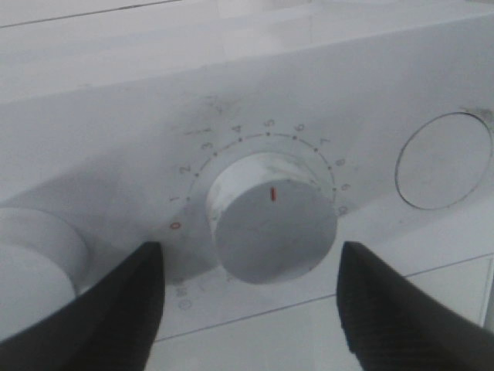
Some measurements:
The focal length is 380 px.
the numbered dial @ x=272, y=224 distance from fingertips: 2.2 centimeters
